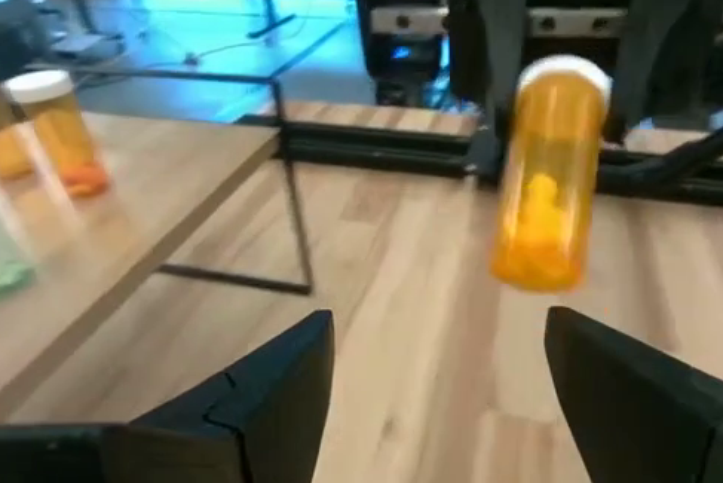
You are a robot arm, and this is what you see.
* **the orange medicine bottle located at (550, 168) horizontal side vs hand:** Right.
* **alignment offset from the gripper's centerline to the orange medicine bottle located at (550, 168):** Right 1.1 inches / up 1.3 inches.
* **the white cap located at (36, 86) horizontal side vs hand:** Left.
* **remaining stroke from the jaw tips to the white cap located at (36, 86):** 5.5 inches.
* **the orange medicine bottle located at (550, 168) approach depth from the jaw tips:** 1.0 inches.
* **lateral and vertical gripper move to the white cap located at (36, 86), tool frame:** Left 7.1 inches / up 2.0 inches.
